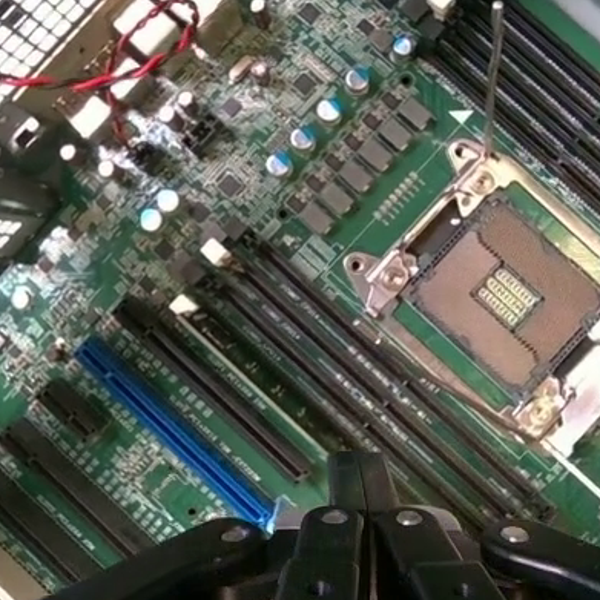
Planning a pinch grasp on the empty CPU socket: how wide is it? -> approx. 6.6 centimetres
